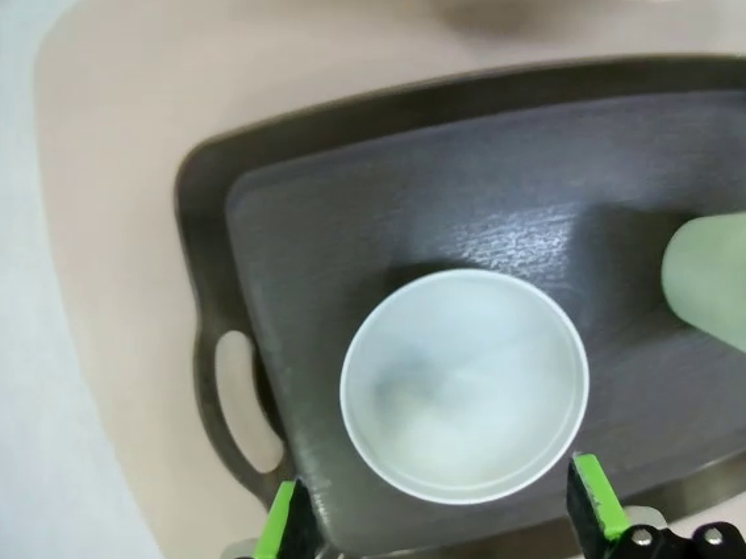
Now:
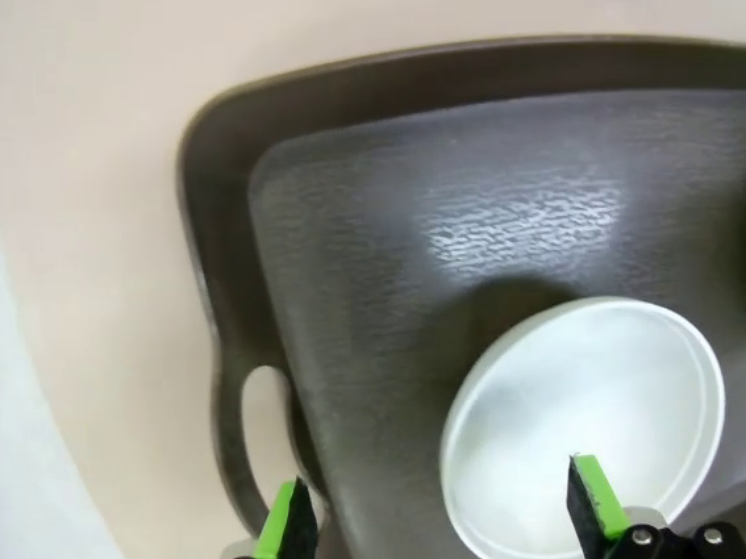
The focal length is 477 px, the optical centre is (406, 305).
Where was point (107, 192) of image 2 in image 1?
[128, 212]
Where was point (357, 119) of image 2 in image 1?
[294, 152]
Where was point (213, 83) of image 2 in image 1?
[197, 134]
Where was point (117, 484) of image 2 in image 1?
[132, 430]
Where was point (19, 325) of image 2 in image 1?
[65, 309]
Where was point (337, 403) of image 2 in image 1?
[290, 361]
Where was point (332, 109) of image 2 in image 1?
[276, 147]
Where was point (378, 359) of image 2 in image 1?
[318, 327]
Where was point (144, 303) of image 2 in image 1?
[154, 289]
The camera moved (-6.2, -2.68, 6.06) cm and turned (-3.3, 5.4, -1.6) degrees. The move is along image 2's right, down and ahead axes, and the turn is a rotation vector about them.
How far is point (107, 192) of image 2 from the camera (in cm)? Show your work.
Same point in image 1: (128, 212)
Lens distortion: too large to triangulate
Depth ≈ 16.7 cm
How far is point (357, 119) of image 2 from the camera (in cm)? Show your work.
Same point in image 1: (294, 152)
Lens distortion: too large to triangulate
Depth ≈ 17.4 cm
